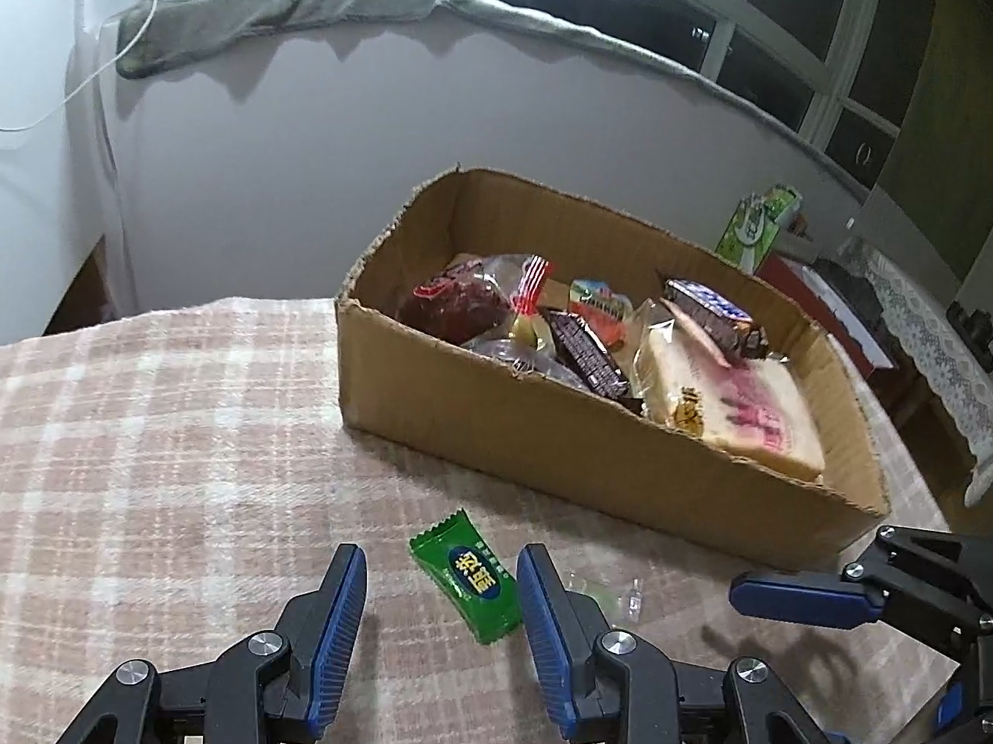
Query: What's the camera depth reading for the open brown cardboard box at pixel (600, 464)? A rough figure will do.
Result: Roughly 16 centimeters from the viewpoint.
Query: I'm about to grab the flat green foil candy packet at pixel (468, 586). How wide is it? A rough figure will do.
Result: About 2 centimeters, judging by the image.
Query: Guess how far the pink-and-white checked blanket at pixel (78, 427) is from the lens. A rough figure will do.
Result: About 17 centimeters.
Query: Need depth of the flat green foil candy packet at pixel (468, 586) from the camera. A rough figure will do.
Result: 15 centimeters or so.
